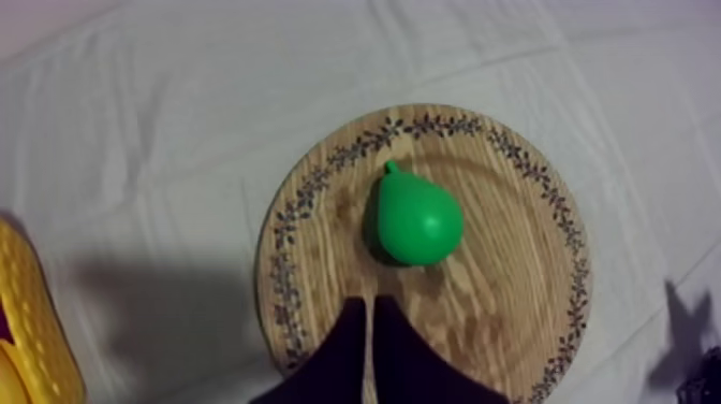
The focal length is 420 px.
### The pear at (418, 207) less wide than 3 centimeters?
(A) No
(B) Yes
A

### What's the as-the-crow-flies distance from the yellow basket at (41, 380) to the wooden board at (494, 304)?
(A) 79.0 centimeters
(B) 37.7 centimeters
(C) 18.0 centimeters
B

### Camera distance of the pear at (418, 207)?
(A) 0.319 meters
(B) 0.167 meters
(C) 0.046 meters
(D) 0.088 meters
A

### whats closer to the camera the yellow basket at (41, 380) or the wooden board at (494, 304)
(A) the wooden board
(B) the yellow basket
B

